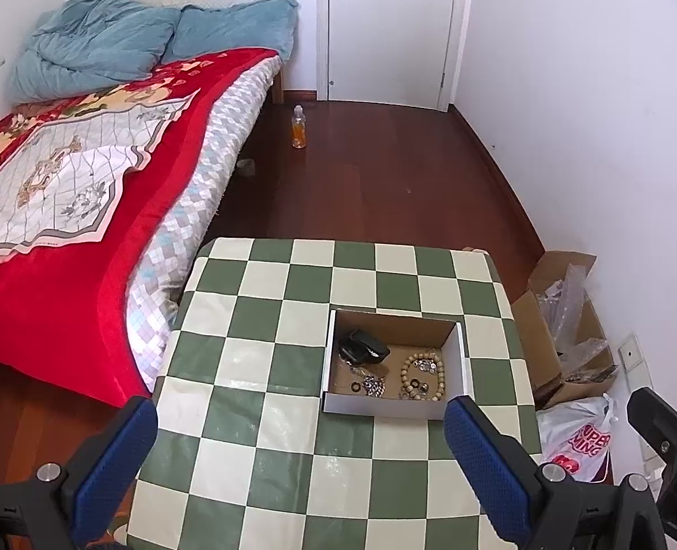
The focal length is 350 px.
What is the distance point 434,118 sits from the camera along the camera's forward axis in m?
2.20

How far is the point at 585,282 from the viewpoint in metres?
0.96

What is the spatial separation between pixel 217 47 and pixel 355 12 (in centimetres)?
89.5

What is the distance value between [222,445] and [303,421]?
0.371 feet

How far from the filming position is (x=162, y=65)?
151.0 cm

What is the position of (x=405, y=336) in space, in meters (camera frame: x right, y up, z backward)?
(0.098, -0.089, -0.500)

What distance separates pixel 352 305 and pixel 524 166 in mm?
1321

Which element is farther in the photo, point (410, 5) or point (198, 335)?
point (410, 5)

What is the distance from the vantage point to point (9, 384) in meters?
0.76

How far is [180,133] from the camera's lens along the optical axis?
0.84m

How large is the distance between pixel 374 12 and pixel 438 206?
1391mm

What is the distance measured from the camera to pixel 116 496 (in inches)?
2.60

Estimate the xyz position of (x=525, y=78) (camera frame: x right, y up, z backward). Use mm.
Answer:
(889, 910, -1269)

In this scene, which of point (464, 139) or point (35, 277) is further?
point (464, 139)

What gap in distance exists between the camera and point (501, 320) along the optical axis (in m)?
0.56

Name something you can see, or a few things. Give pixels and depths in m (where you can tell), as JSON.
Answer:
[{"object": "bottle", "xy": [298, 128], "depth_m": 1.681}, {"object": "green-and-cream checked table", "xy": [285, 480], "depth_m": 0.376}, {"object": "red blanket", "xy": [28, 228], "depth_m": 0.584}, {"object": "wooden bead bracelet", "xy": [436, 380]}, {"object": "white plastic bag", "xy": [581, 437], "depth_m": 0.658}, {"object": "shallow cardboard box", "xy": [460, 360], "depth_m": 0.429}]

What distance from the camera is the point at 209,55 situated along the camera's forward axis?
152.9 cm

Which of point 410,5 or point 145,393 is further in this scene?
point 410,5
